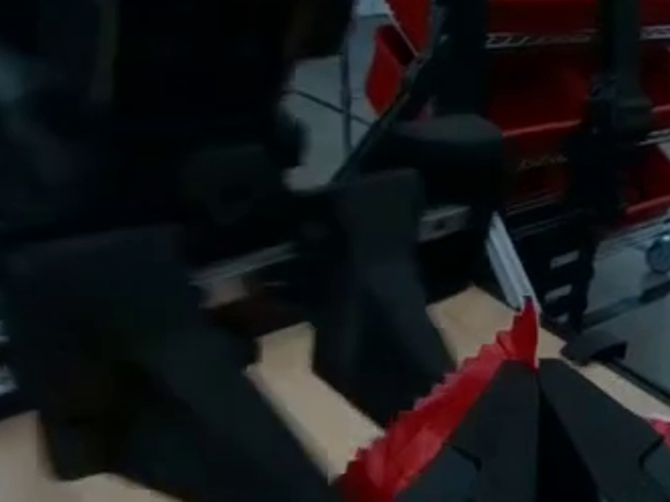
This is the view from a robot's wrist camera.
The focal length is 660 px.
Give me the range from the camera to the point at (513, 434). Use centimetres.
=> approx. 7 cm
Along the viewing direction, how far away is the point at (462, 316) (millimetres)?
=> approx. 607 mm
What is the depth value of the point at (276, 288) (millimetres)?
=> approx. 178 mm
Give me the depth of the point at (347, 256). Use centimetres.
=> approx. 16 cm
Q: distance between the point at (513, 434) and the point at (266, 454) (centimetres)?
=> approx. 6 cm
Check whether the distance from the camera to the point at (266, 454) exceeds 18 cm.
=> no
